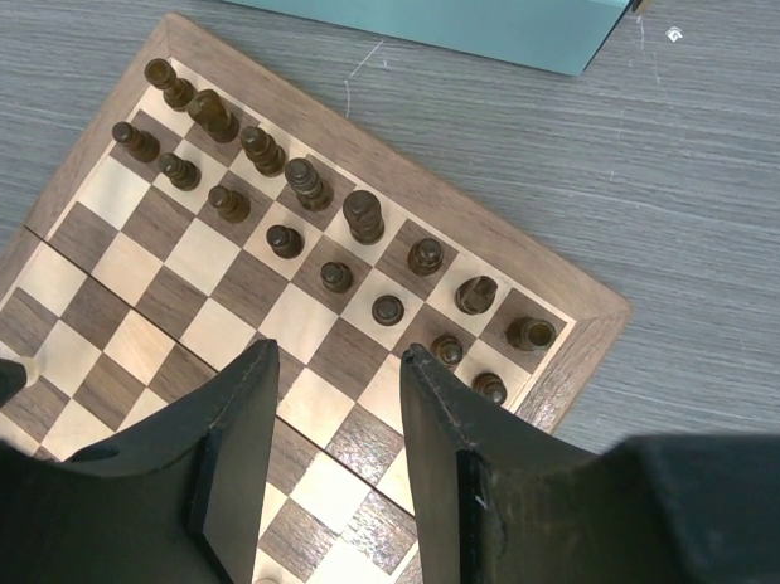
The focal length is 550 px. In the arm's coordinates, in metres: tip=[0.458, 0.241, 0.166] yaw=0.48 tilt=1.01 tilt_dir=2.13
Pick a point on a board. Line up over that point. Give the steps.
Board: at (131, 291)
Where the gripper would land: (368, 358)
Error right in the picture ~ -0.124 m
Error up in the picture ~ 0.035 m
Picture right, in the arm's axes = (cos(yaw), sin(yaw)) = (cos(0.48), sin(0.48)) = (0.887, 0.462)
Picture up, in the arm's axes = (-sin(yaw), cos(yaw)) = (-0.462, 0.887)
Move = error right * picture right + error up * picture up = -0.124 * (0.887, 0.462) + 0.035 * (-0.462, 0.887) = (-0.126, -0.026) m
New position = tip + move = (0.458, 0.241) + (-0.126, -0.026) = (0.332, 0.215) m
Length of the move = sqrt((-0.126)**2 + (-0.026)**2) = 0.129 m
Lined up to begin with (within 0.02 m)? 0.129 >= 0.02, so no
